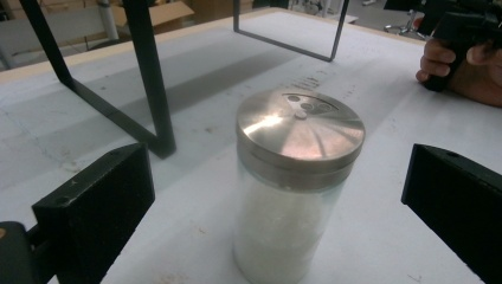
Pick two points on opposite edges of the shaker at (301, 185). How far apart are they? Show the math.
True size ≈ 4.1 cm
Edge pixels: (239, 184), (342, 186)
Size in pixels = √((342 - 239)² + (186 - 184)²) = 103 px
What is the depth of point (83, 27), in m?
1.516
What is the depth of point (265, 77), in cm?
35.6
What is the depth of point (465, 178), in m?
0.069
